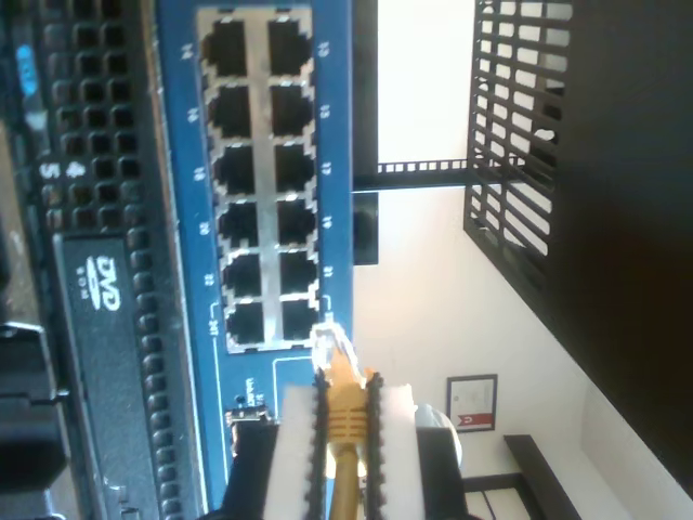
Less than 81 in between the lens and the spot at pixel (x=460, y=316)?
nope
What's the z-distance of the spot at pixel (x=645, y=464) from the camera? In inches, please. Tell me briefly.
Depth: 158.9 in.
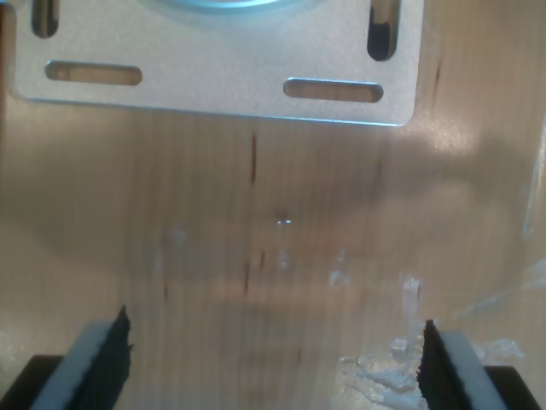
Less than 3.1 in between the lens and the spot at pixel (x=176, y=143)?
nope
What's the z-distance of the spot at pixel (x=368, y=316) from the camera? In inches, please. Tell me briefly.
Depth: 7.0 in.
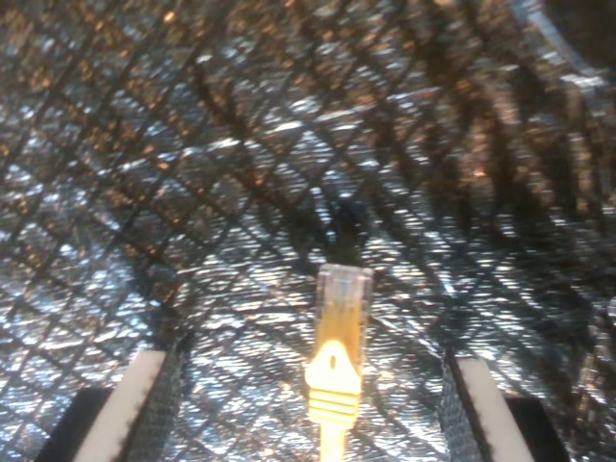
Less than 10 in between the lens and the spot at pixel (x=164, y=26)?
yep
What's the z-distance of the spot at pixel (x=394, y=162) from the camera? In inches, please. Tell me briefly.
Depth: 5.0 in.
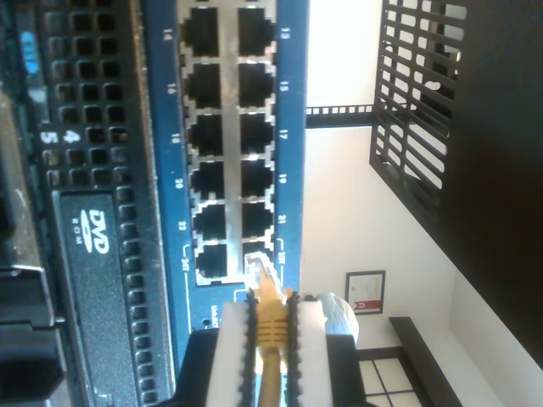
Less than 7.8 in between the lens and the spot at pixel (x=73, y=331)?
yep
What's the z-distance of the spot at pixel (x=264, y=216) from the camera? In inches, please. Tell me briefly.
Depth: 6.4 in.
